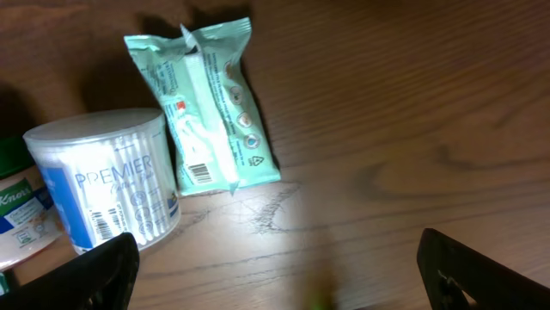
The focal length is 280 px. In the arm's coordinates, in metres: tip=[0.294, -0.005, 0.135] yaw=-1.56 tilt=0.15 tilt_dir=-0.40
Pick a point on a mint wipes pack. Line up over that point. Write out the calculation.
Mint wipes pack: pixel (187, 65)
Spot straight below the gripper: (263, 151)
Offset right in the picture ≈ -0.049 m
Offset up in the picture ≈ 0.064 m
Picture right, in the arm's axes = (cos(yaw), sin(yaw)) = (cos(-1.56), sin(-1.56)) = (0.011, -1.000)
Picture up, in the arm's axes = (-sin(yaw), cos(yaw)) = (1.000, 0.011)
Move = offset right × picture right + offset up × picture up = -0.049 × (0.011, -1.000) + 0.064 × (1.000, 0.011) = (0.063, 0.050) m
Target = tip + move = (0.294, -0.005) + (0.063, 0.050) = (0.357, 0.045) m
Distance to move = √(0.063² + 0.050²) = 0.080 m
Already lined up (within 0.02 m)? 0.080 ≥ 0.02, so no
